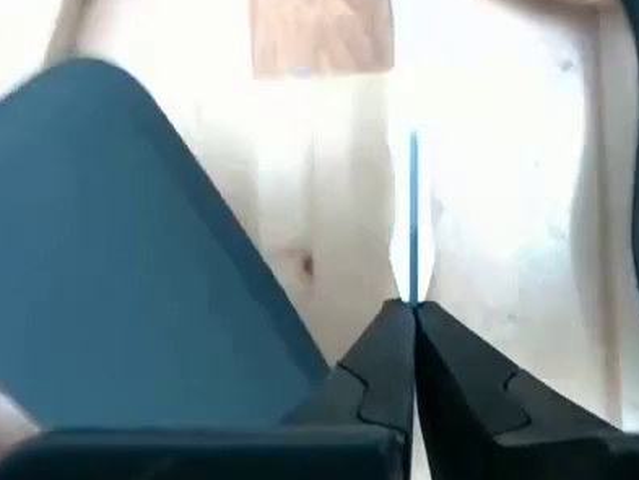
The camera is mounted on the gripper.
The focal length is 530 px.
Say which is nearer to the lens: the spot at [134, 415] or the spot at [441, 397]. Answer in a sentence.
Of the spot at [134, 415] and the spot at [441, 397], the shallower in depth is the spot at [441, 397].

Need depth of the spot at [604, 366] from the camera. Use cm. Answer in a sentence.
Looking through the camera, the spot at [604, 366] is about 12.6cm away.

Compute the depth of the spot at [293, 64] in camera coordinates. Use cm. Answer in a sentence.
The spot at [293, 64] is at a depth of 13.9cm.

